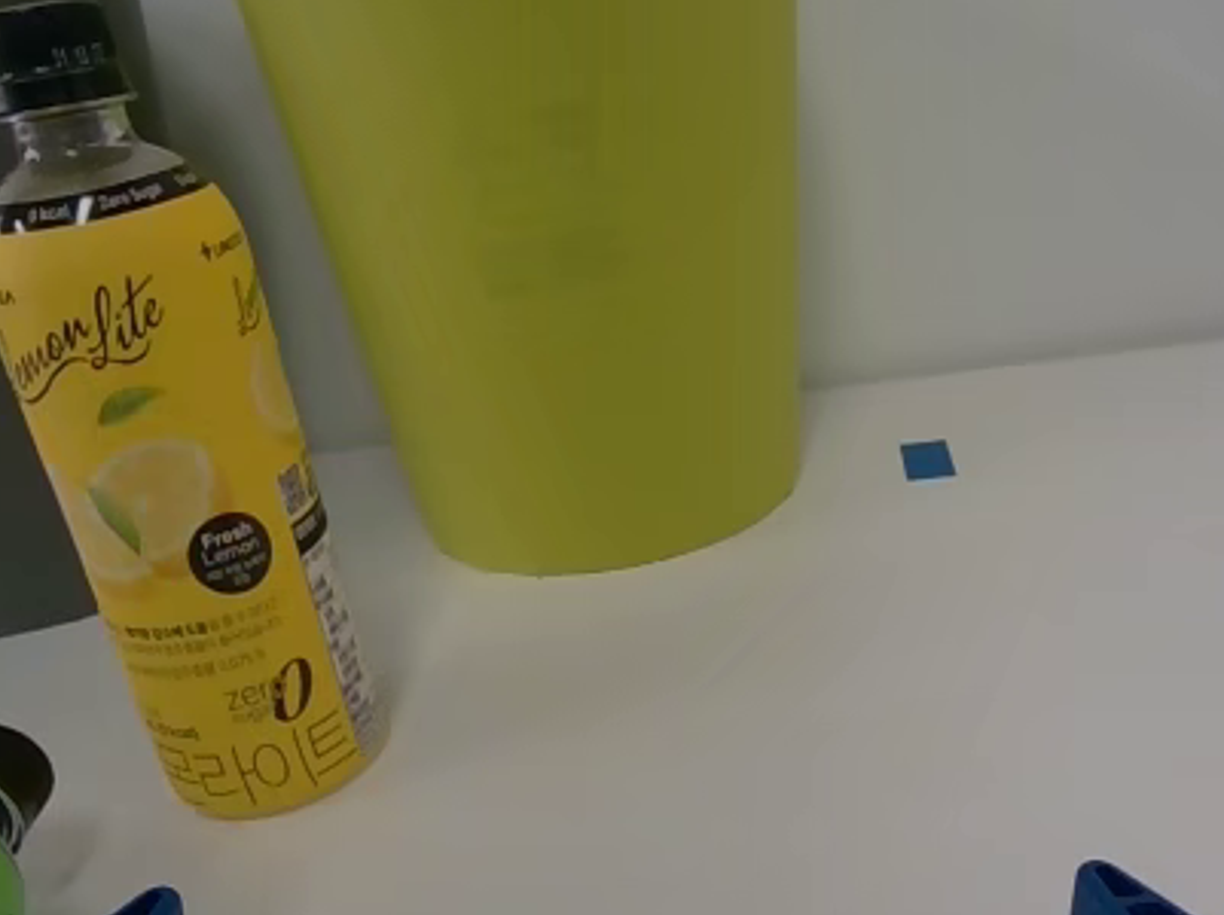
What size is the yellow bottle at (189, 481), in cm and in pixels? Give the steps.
Actual size ≈ 20.5 cm
Edge pixels: (17, 6), (306, 800)
Size in pixels = √((306 - 17)² + (800 - 6)²) = 845 px
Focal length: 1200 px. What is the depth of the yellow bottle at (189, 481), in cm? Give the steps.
Depth = focal length · actual size / size in pixels = 1200 · 20.5 / 845 = 29.1 cm
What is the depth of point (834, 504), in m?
0.459
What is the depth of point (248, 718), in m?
0.315
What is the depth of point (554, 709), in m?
0.360
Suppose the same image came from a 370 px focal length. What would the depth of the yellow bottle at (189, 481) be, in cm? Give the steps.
Depth = focal length · actual size / size in pixels = 370 · 20.5 / 845 = 9.0 cm
